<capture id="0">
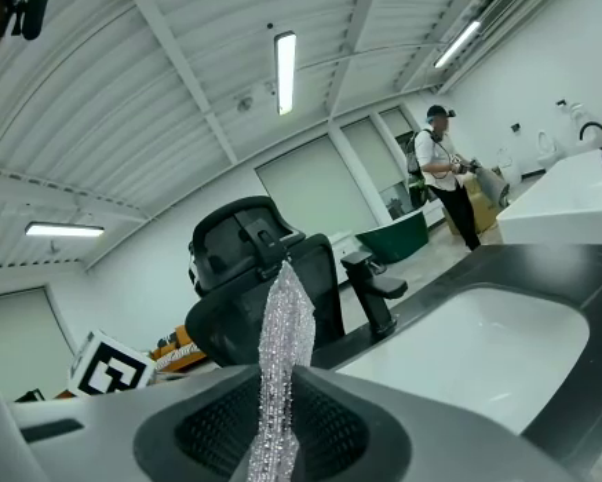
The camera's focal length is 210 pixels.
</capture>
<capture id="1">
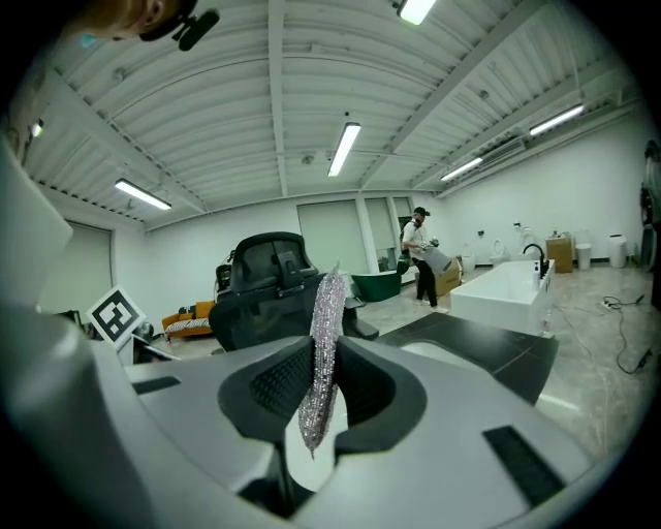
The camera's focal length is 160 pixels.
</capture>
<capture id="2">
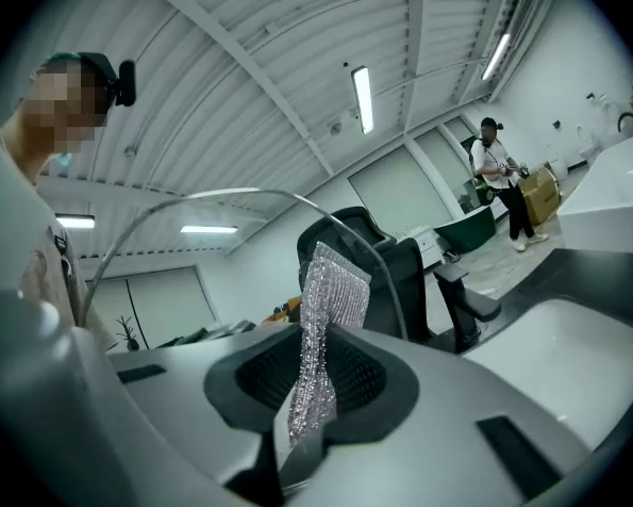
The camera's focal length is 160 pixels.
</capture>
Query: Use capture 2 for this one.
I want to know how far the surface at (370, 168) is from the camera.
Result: 10.6 ft
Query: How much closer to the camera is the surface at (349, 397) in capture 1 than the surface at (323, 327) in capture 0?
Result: 2.0 ft
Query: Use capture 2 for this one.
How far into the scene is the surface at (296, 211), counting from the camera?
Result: 12.5 ft
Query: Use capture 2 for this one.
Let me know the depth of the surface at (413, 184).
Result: 9.8 ft
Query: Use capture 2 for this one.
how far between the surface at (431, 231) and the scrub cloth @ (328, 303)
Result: 10.7 ft
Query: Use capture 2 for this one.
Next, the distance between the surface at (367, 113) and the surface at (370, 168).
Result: 5.3 ft
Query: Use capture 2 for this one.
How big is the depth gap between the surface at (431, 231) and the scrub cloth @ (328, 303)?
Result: 8.1 ft
